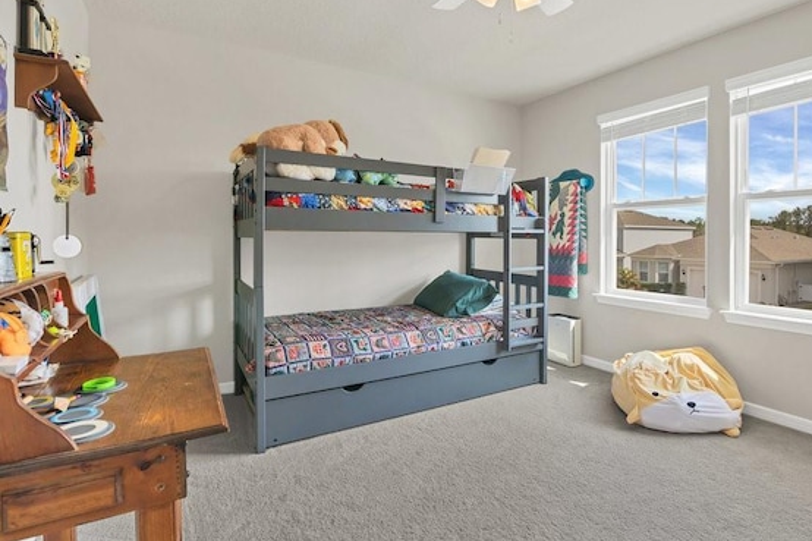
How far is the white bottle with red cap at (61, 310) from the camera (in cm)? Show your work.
Edge pixels: (58, 288), (61, 327)
True size ≈ 12.4 cm
Size in the image = √((61 − 58)² + (327 − 288)²) = 39 px
Focal length ≈ 470 px
Depth = focal length × true size ÷ size in the image = 470 × 12.4 ÷ 39 = 149.4 cm
